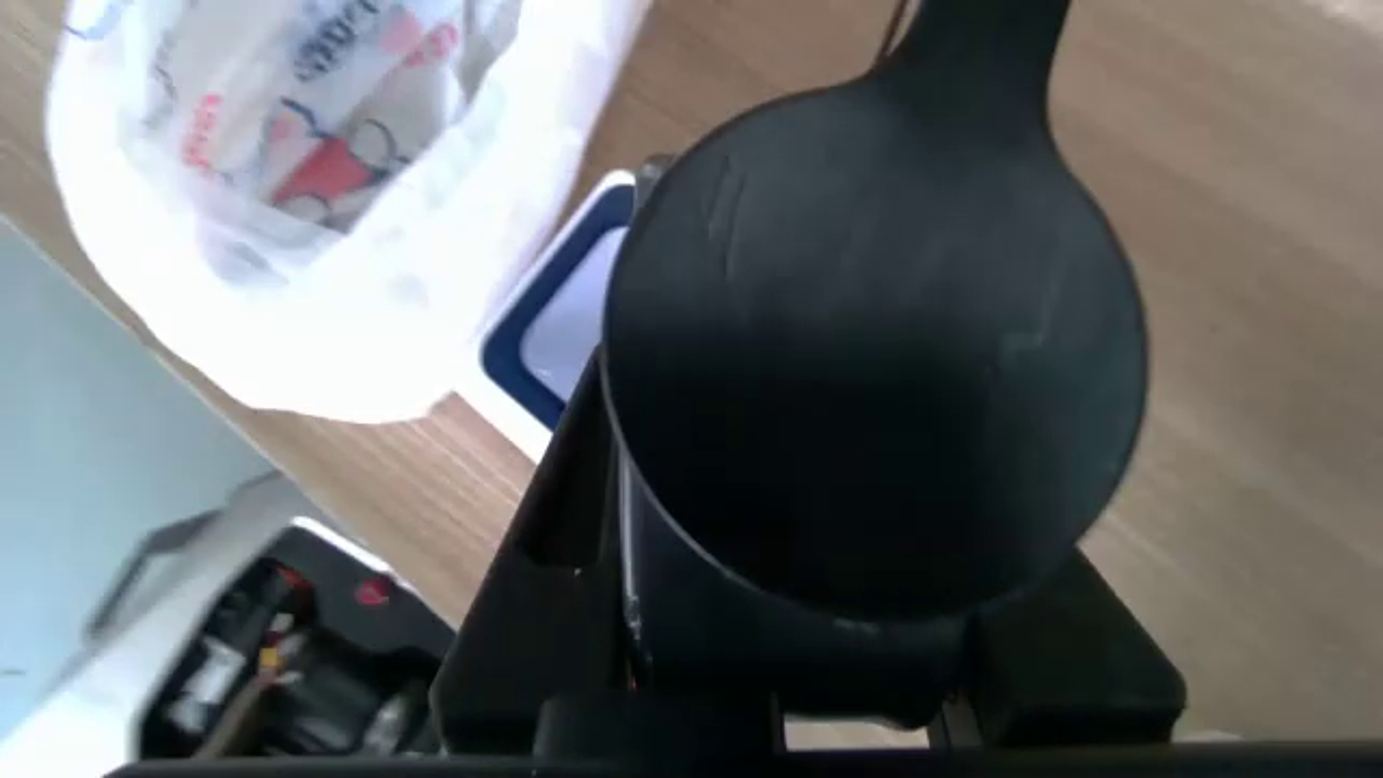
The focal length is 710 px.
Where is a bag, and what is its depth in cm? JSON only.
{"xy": [314, 150], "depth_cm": 34.7}
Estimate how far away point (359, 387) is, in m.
0.257
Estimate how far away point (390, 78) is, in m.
0.356
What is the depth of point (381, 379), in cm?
25.6
